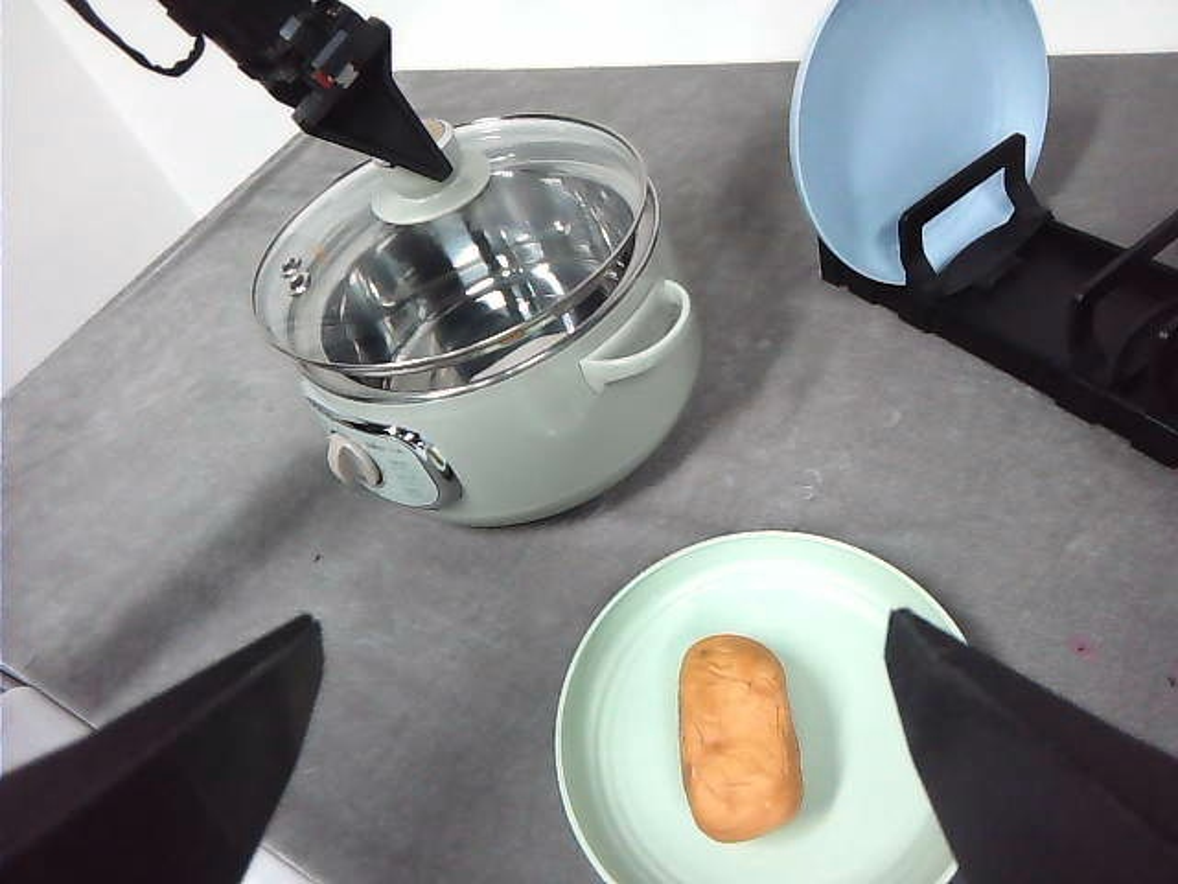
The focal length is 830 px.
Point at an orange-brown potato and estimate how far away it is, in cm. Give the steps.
Pixel: (739, 741)
Endpoints: (732, 636), (746, 838)
Size in pixels = sqrt((746 - 732)**2 + (838 - 636)**2) = 202 px
True size ~ 8.7 cm
Distance from the camera = focal length * true size / size in pixels = 830 * 8.7 / 202 = 35.7 cm
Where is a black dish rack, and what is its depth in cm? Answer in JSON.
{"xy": [1074, 330], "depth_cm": 44.7}
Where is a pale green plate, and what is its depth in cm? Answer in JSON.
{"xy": [812, 597], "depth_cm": 43.6}
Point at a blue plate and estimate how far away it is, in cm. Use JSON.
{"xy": [910, 87], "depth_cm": 52.7}
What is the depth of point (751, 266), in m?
0.633
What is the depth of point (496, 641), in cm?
48.4
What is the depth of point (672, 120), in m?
0.803
